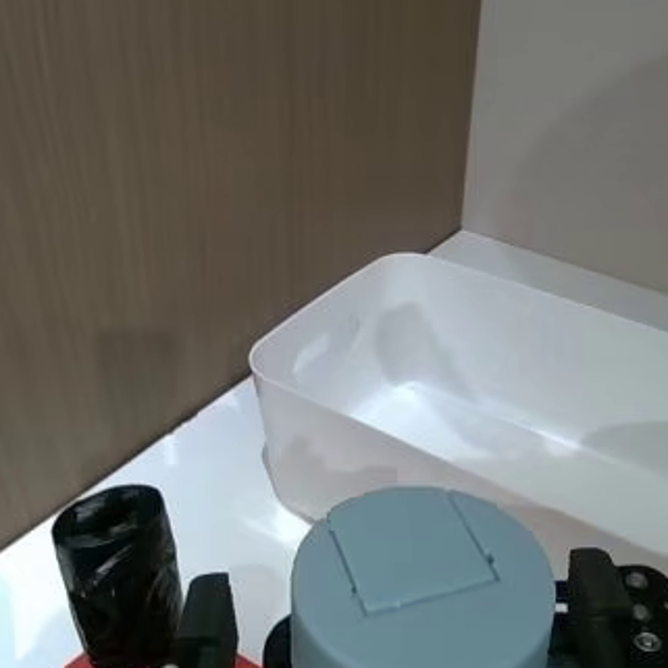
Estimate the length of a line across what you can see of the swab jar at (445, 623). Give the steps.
True size: about 5.1 cm
Edges: (291, 637), (552, 614)
Size in pixels = sqrt((552 - 291)^2 + (637 - 614)^2) = 262 px
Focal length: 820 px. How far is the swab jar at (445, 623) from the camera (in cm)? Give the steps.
Distance from the camera = focal length * true size / size in pixels = 820 * 5.1 / 262 = 16.0 cm
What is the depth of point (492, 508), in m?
0.18
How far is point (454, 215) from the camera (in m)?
0.91
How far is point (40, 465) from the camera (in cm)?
52.5
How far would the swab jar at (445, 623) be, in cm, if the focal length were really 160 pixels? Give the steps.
Distance from the camera = focal length * true size / size in pixels = 160 * 5.1 / 262 = 3.1 cm
